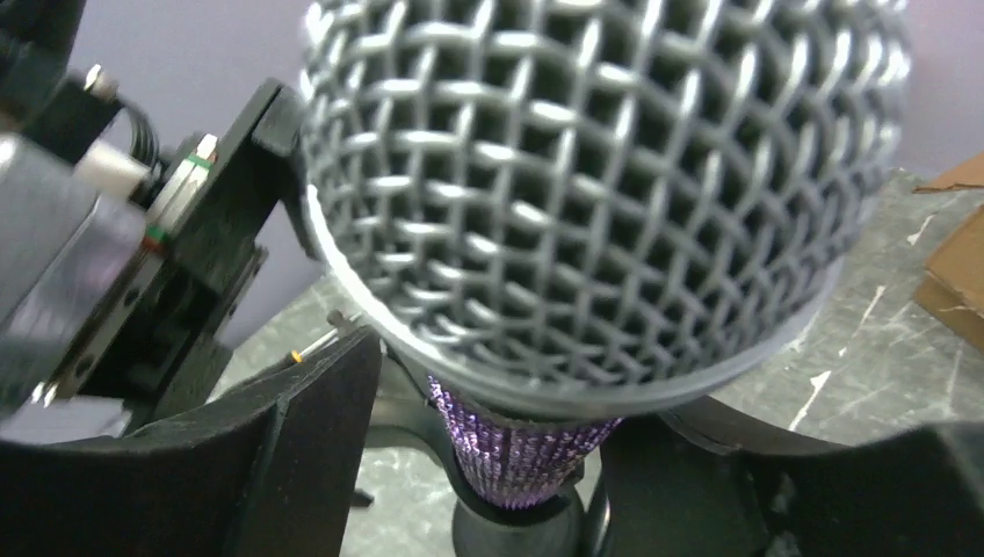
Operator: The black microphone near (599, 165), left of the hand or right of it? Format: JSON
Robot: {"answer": "right"}
